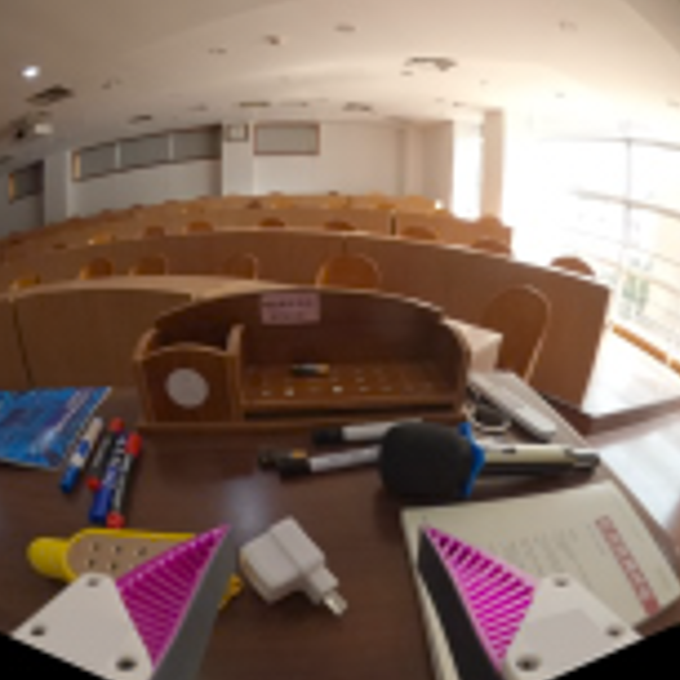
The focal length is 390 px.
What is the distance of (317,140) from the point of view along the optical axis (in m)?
6.21

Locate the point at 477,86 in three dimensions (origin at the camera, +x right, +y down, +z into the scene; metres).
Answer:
(1.454, -2.739, 3.257)

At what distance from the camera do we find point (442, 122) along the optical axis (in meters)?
5.70

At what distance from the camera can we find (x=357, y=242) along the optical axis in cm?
262.4

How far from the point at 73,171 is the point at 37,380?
5.50 metres

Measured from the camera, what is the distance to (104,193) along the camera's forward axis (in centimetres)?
581.2

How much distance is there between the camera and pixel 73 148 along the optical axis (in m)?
4.96

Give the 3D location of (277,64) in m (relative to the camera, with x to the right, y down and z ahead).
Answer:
(-0.546, -2.616, 2.908)

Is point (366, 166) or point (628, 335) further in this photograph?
point (366, 166)

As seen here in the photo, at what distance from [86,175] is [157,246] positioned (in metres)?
4.73

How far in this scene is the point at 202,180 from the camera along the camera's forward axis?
617.1 centimetres

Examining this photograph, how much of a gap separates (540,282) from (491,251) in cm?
90.4

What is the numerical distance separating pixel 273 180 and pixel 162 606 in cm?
698.1

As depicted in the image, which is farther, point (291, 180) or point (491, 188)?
point (291, 180)

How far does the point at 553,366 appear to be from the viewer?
220.7cm

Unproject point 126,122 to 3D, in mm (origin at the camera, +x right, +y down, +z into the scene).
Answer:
(-2955, -3222, 4236)

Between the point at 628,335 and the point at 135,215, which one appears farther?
the point at 135,215

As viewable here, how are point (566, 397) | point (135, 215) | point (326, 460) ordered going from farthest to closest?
point (135, 215) > point (566, 397) > point (326, 460)

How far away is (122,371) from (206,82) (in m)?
3.12

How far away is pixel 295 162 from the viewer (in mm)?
6294

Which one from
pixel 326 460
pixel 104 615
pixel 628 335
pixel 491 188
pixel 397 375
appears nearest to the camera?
pixel 104 615

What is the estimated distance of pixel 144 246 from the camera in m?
2.97

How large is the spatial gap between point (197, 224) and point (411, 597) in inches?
152.19
